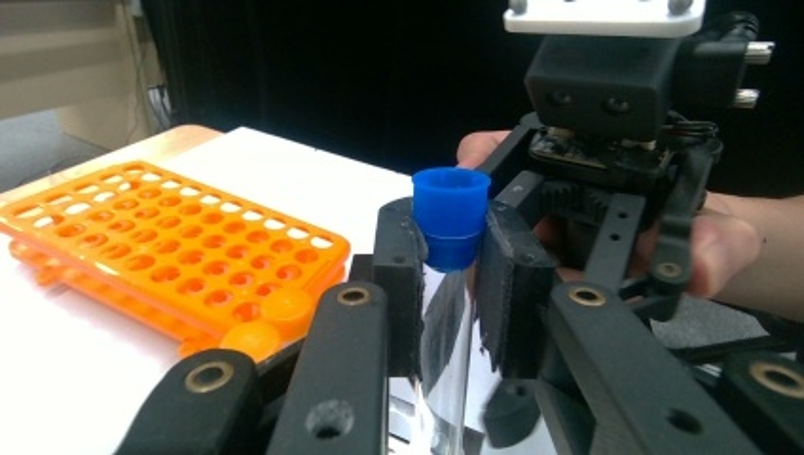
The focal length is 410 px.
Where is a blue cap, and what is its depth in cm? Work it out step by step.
Position in the image: (437, 194)
Opposite edges: (414, 218), (484, 218)
Apparent size = 484 - 414 = 70 px
Physical size ≈ 1.7 cm
Depth = focal length · physical size / apparent size = 410 · 1.7 / 70 = 10.0 cm
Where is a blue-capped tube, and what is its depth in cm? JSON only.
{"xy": [444, 330], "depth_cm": 10.0}
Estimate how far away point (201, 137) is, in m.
0.592
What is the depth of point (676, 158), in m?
0.140
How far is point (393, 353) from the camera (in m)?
0.085
